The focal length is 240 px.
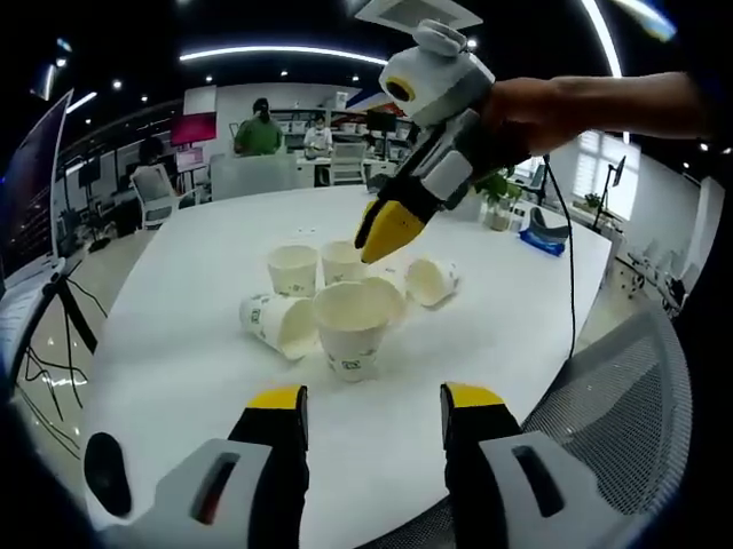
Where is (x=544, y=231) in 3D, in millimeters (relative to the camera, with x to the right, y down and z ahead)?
(582, -149, 665)

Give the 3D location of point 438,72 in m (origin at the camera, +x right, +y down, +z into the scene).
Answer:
(0.046, -0.146, 0.124)

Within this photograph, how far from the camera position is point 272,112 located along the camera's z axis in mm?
3476

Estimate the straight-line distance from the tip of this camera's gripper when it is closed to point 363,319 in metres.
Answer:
0.118

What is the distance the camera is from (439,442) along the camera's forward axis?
0.189 m

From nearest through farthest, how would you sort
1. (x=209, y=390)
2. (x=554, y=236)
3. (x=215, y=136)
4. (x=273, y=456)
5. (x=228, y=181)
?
(x=273, y=456) → (x=209, y=390) → (x=554, y=236) → (x=228, y=181) → (x=215, y=136)

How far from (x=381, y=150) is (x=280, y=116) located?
211.5 cm

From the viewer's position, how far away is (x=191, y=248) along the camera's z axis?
0.496 m

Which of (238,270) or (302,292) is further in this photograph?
(238,270)

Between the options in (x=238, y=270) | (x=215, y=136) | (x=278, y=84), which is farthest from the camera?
(x=278, y=84)

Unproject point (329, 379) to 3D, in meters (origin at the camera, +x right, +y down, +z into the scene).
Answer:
(-0.049, 0.116, 0.251)

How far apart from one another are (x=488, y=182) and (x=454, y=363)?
28.27 inches

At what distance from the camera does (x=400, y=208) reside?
17.4 centimetres

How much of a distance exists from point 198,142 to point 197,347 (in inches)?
113.64

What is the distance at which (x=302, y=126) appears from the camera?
3952 millimetres

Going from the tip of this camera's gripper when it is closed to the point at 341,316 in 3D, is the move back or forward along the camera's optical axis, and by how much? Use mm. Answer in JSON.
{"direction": "forward", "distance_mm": 119}

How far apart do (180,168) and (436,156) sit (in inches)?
115.36

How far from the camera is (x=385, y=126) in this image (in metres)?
3.437

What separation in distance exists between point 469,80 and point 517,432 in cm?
21.0

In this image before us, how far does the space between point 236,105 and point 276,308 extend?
4.895 metres

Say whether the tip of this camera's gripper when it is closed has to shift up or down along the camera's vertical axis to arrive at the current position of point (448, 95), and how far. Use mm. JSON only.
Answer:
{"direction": "up", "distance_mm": 183}

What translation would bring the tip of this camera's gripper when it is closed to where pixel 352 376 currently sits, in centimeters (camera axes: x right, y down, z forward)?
(-2.1, 6.0, 12.3)

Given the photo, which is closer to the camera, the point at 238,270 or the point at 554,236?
the point at 238,270

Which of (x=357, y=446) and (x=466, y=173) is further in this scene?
(x=357, y=446)

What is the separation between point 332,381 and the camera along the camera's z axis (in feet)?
0.814

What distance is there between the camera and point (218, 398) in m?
0.200

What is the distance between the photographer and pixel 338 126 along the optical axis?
4.400m
